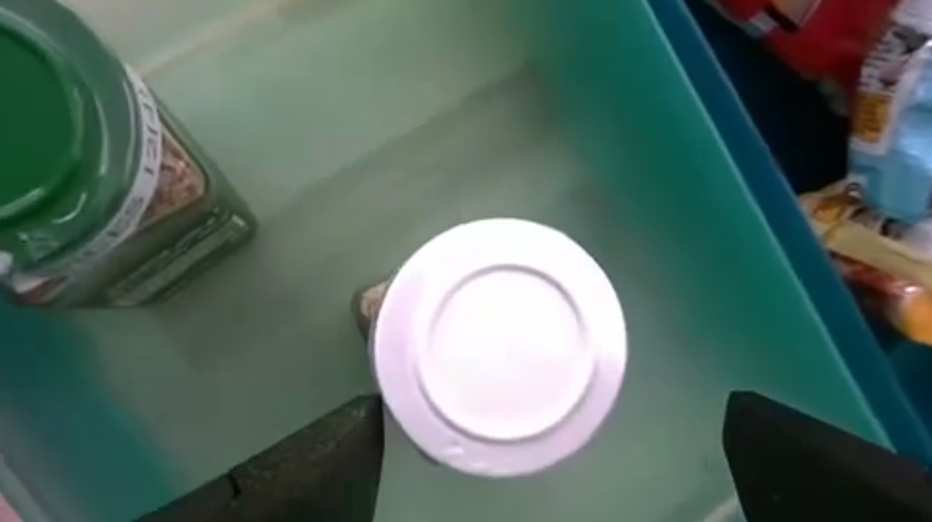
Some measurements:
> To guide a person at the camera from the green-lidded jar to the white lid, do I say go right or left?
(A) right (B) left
A
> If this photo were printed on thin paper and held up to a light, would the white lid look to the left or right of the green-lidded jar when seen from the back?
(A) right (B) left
B
